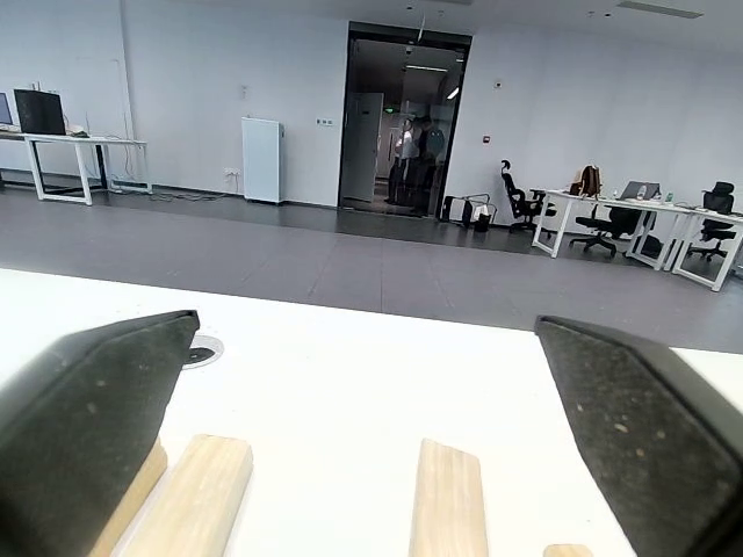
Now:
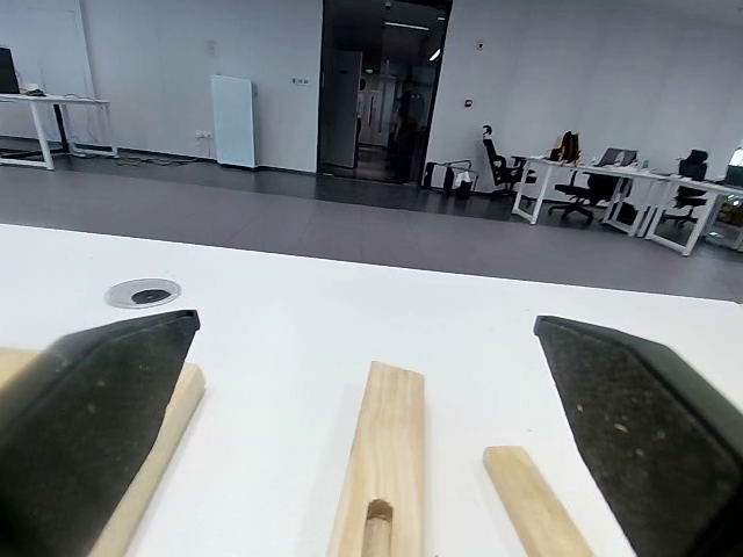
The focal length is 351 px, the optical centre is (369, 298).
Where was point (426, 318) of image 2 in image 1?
[466, 380]
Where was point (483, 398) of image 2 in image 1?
[537, 480]
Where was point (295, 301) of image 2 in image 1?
[333, 359]
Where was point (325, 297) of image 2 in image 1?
[363, 355]
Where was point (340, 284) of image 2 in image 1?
[376, 340]
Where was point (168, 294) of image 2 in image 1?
[213, 352]
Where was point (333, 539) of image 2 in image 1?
out of view
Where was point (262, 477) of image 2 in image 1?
out of view
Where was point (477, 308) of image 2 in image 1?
[517, 367]
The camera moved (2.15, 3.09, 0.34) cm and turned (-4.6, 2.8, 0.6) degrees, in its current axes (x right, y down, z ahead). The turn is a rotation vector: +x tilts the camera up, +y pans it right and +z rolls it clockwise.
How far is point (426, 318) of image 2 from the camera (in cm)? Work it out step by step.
In image 1: (466, 380)
Lens distortion: small
Without the rotation = (466, 380) rotated by (4.6, -2.8, -0.6) degrees = (447, 349)
Parallax in y = 349 - 318 = 31 px
Pixels from centre = 349 - 298 = 51 px
Depth = (focal length * move down - pixels from centre * move ahead) / parallax = (351 * 3.09 - 51 * 0.34) / 31 = (1084.59 - 17.34) / 31 = 1067.25 / 31 = 34.4 cm
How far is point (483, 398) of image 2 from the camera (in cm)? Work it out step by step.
In image 1: (537, 480)
Lens distortion: small
Without the rotation = (537, 480) rotated by (4.6, -2.8, -0.6) degrees = (512, 441)
Parallax in y = 441 - 398 = 43 px
Pixels from centre = 441 - 298 = 143 px
Depth = (focal length * move down - pixels from centre * move ahead) / parallax = (351 * 3.09 - 143 * 0.34) / 43 = (1084.59 - 48.62) / 43 = 1035.97 / 43 = 24.1 cm
